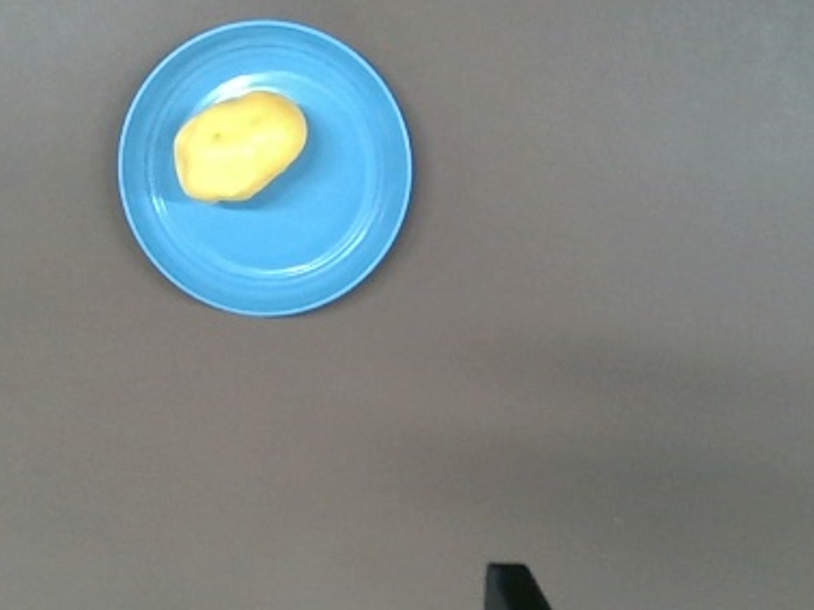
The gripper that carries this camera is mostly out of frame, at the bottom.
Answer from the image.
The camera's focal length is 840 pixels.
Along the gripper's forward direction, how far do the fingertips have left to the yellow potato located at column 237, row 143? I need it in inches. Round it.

15 in

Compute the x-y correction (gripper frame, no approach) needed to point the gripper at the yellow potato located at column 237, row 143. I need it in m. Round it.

Left by 0.03 m, up by 0.10 m

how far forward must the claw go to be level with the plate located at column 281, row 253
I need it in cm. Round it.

43 cm

